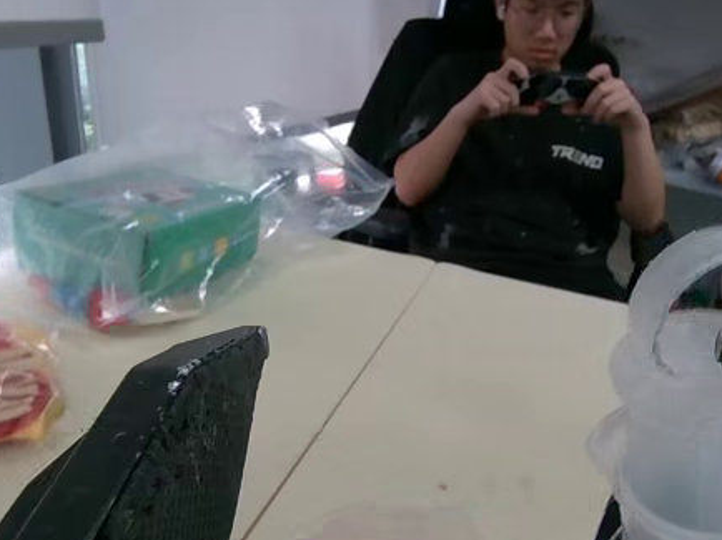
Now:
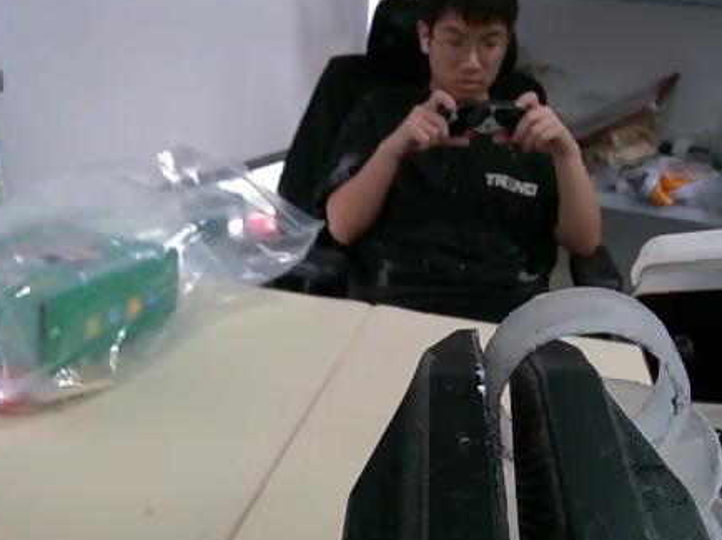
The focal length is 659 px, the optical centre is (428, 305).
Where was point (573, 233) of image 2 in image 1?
[636, 208]
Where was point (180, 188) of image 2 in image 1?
[265, 140]
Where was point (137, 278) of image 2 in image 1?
[225, 220]
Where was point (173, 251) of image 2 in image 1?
[258, 198]
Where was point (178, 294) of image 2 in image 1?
[259, 239]
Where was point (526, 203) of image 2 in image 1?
[591, 176]
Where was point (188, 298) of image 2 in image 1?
[268, 242]
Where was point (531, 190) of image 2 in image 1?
[597, 163]
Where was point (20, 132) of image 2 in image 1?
[116, 81]
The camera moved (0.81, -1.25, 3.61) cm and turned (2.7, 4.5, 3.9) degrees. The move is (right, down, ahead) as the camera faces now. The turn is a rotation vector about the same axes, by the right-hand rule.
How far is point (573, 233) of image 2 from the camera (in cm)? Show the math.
Match in image 1: (636, 208)
Lens distortion: small
Without the rotation = (636, 208) rotated by (-2.7, -4.5, -3.9) degrees = (574, 229)
Disparity in y = 229 − 233 = -4 px, too small to triangulate
Estimated depth ≈ 126.6 cm
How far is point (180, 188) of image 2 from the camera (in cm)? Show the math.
Match in image 1: (265, 140)
Lens distortion: small
Without the rotation = (265, 140) rotated by (-2.7, -4.5, -3.9) degrees = (201, 183)
Disparity in x = 201 − 180 = 21 px
Pixels from centre = 201 − 428 = -227 px
Depth = (focal length × move right − pixels from centre × move ahead) / disparity = (659 × 0.81 − (-227) × 3.61) / 21 = (533.79 − (-819.47)) / 21 = 1353.26 / 21 = 64.4 cm
